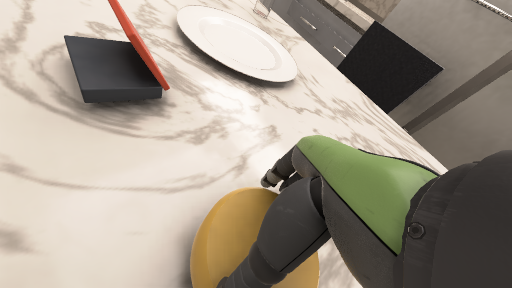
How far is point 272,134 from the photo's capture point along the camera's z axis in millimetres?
325

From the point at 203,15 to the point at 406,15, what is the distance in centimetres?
173.0

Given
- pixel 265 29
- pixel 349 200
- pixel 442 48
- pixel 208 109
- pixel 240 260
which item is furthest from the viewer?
pixel 442 48

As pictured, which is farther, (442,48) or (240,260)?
(442,48)

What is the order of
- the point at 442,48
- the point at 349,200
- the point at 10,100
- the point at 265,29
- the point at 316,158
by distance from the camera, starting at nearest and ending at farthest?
the point at 349,200 < the point at 316,158 < the point at 10,100 < the point at 265,29 < the point at 442,48

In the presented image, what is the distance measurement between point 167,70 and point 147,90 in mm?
97

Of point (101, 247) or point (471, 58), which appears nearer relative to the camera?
point (101, 247)

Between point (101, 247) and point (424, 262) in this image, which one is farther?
point (101, 247)

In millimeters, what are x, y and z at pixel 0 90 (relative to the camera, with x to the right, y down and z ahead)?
(-255, -53, 187)

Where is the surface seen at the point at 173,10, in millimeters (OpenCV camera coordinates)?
(-201, -326, 458)

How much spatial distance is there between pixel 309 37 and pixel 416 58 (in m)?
1.154

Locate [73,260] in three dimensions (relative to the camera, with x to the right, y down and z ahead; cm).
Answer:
(-13.4, 8.6, 13.8)

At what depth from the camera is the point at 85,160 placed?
18.1 cm

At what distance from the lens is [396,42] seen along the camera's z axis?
1105 millimetres

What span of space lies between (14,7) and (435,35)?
80.29 inches

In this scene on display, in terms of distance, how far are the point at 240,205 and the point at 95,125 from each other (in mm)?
184

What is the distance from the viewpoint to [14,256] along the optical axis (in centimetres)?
12.8

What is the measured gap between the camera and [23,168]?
15.8 cm

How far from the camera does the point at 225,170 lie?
9.47 inches

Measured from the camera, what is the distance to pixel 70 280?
0.132m

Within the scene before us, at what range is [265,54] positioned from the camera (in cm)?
51.9

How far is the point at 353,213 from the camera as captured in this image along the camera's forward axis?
60 mm

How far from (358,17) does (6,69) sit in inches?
79.94
